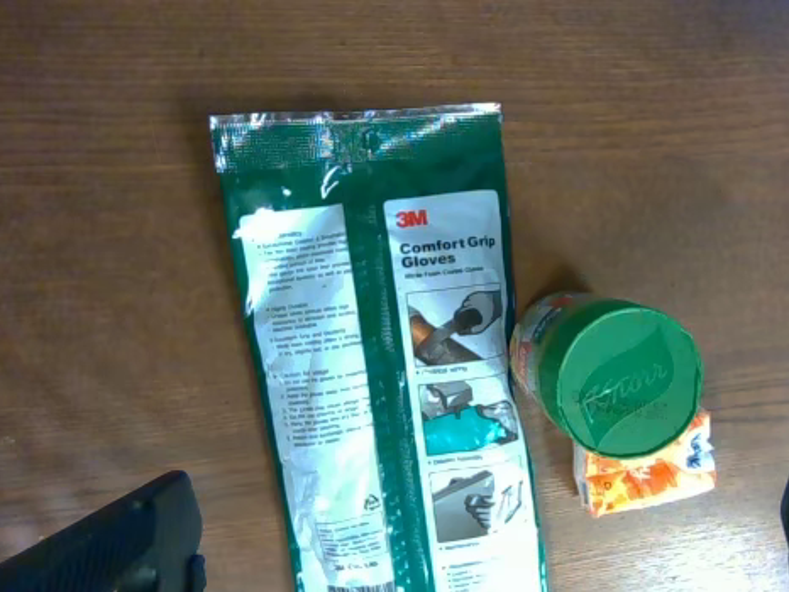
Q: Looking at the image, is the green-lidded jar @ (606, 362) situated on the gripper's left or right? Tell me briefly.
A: The green-lidded jar @ (606, 362) is positioned to the gripper's right.
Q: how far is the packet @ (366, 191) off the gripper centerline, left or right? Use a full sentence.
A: To line the gripper up with the packet @ (366, 191), it needs to move 2.2 inches to the left.
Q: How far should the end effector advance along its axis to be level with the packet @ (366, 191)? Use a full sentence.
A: The gripper's remaining advance to be level with the packet @ (366, 191) is 7.8 inches.
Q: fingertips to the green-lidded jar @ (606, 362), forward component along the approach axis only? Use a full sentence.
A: Looking down the gripper's axis, the fingertips are behind the green-lidded jar @ (606, 362) by 4.8 inches.
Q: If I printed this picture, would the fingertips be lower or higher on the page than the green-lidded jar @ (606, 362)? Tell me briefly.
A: The fingertips are lower in the picture.
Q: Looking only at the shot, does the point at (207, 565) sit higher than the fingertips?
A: No.
